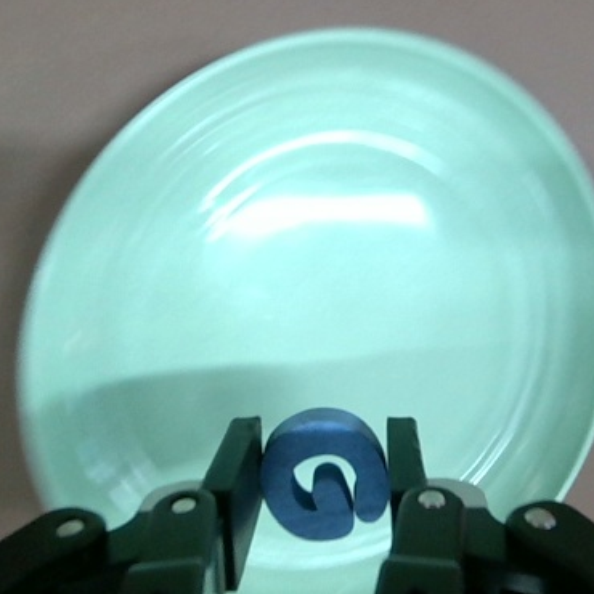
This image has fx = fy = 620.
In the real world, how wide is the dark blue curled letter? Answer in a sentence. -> To grasp the dark blue curled letter, the gripper must open about 2.8 centimetres.
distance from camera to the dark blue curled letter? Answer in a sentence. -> Along the camera's viewing axis, the dark blue curled letter is 13.9 centimetres out.
